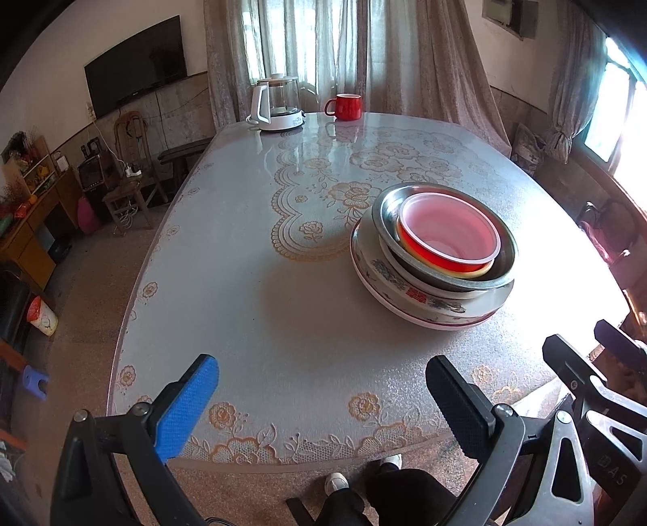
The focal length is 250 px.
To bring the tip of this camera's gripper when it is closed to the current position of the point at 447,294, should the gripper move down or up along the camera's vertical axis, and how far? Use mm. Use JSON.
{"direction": "up", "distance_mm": 23}

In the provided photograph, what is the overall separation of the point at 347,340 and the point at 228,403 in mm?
128

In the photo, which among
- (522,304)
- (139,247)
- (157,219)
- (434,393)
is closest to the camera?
(434,393)

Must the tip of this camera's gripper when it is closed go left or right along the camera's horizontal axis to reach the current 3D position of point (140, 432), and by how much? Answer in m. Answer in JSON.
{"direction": "left", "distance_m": 0.057}

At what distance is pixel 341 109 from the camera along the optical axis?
0.659m

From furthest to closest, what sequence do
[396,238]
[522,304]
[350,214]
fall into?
[350,214]
[522,304]
[396,238]

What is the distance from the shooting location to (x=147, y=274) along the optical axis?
0.959ft

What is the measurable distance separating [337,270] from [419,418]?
0.603 feet

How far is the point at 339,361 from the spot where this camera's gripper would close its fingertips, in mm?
100

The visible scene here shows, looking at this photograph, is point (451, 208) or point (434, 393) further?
point (451, 208)

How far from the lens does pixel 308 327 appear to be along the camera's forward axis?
244 mm

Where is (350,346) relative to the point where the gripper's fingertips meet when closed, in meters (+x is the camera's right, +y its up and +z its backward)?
(0.028, -0.026, -0.100)

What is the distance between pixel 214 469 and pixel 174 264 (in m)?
0.262

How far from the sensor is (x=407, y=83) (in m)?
1.334

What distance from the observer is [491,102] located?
1.263m

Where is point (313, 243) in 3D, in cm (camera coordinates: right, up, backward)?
(-1.0, 5.0, -31.8)

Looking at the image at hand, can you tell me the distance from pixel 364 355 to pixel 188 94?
2.198 m

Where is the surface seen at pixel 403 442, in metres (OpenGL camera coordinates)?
(0.071, -0.137, -0.173)

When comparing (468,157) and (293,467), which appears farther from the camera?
(468,157)

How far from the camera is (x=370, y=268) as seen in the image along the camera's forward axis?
23.6 cm

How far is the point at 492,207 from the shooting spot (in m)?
0.389

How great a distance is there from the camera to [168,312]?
25.5 centimetres

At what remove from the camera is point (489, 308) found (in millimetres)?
205

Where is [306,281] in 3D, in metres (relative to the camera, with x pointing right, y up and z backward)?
(-0.017, 0.001, -0.279)

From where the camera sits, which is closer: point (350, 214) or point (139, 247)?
point (350, 214)

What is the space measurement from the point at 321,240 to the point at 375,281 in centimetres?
11.5

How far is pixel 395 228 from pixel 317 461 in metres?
0.227
